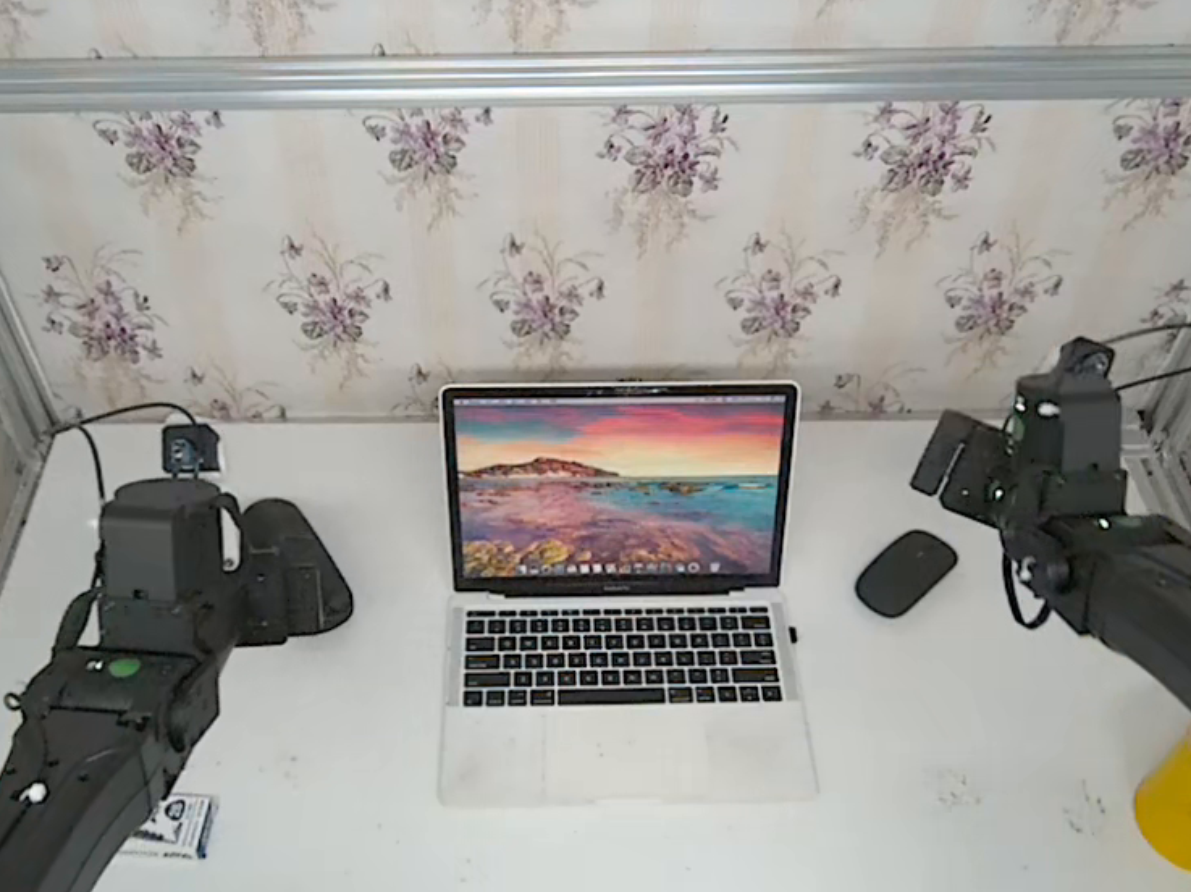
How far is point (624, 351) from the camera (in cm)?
121.5
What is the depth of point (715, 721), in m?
0.999
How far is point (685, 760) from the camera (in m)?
0.979
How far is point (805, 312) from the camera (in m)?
1.186
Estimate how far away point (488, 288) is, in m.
1.161
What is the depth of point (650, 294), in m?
1.165
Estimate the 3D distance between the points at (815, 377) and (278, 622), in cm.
68.3
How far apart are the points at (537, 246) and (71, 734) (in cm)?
70.9
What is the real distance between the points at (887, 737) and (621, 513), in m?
0.297
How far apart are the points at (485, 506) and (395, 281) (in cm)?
27.2
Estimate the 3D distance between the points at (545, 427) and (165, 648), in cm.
43.9
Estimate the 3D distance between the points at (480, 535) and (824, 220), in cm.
44.1
